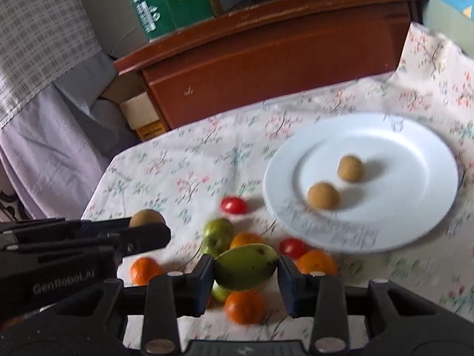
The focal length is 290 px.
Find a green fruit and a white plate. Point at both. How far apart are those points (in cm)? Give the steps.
Green fruit: at (243, 267), depth ~ 13.8 cm
White plate: at (407, 190), depth ~ 24.9 cm
Offset in the image plane ~ 16.3 cm
Depth offset = 24.9 - 13.8 = 11.1 cm
Distance = sqrt(offset in the image plane**2 + depth offset**2) = sqrt(16.3**2 + 11.1**2) = 19.7 cm
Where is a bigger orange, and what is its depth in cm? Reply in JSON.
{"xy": [146, 267], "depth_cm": 26.4}
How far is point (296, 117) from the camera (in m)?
0.39
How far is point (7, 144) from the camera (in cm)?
52.0
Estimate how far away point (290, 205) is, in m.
0.28
